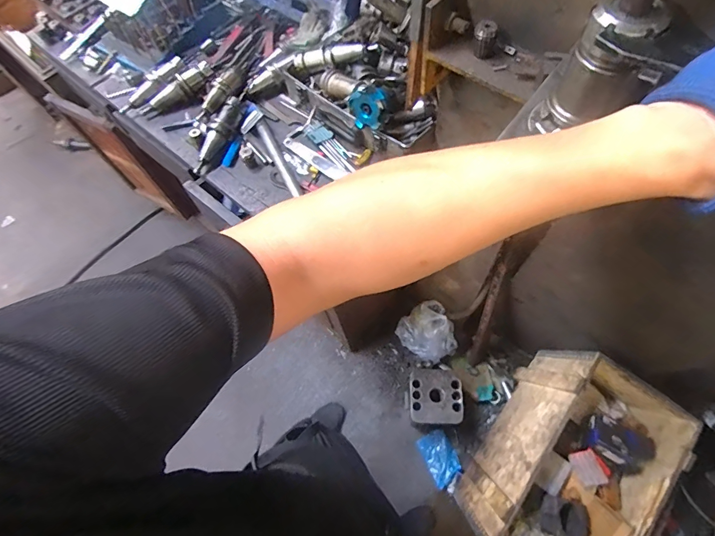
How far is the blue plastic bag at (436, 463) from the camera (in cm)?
130.4
